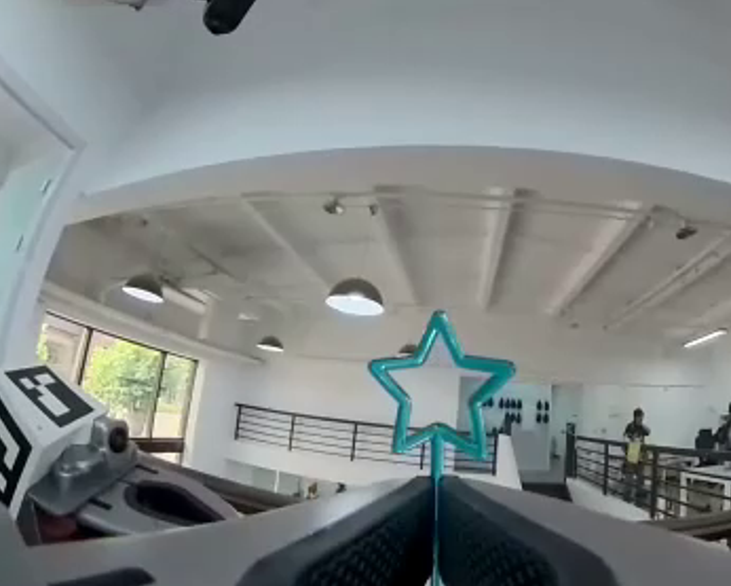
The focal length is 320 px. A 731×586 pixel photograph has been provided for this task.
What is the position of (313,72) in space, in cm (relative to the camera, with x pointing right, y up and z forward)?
(-24.8, 91.4, 124.4)

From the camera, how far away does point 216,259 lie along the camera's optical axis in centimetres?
469.5

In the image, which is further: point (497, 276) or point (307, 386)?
point (307, 386)

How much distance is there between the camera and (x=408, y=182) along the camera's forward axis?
1.145 metres

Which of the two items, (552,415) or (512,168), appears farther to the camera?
(552,415)

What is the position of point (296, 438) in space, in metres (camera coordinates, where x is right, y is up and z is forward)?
(-1.376, -2.701, 5.740)

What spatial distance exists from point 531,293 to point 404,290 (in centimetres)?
201.6

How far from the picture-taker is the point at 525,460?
14.859ft

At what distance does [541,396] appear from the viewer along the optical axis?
4.813m

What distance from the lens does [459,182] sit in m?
1.086

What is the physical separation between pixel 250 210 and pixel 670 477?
5.472m

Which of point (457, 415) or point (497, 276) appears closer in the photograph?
point (497, 276)

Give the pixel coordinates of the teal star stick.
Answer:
(440, 430)

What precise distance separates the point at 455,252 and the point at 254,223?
8.292ft

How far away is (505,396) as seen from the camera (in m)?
5.021

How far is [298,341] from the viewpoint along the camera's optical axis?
6.066 metres

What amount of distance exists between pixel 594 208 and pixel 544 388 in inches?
142.02

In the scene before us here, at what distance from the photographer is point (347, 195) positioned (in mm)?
2811
